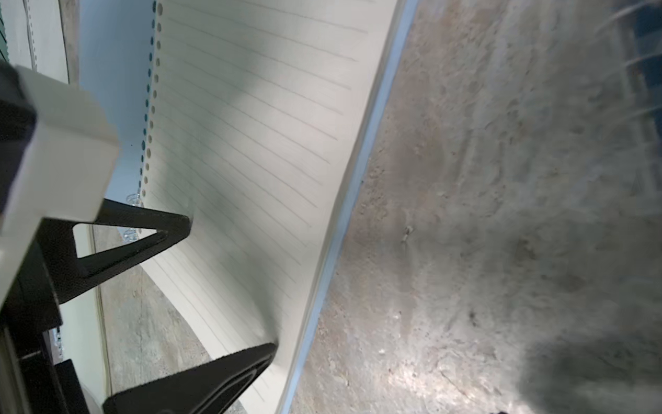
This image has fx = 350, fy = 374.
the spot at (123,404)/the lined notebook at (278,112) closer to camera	The spot at (123,404).
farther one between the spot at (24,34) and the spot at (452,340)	The spot at (24,34).
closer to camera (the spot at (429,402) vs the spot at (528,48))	The spot at (528,48).
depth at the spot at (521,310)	102 mm.
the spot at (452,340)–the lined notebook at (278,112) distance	113 mm.
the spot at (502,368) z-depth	106 mm.
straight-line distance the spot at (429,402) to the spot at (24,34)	673 mm.
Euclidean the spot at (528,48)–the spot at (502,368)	86 mm.
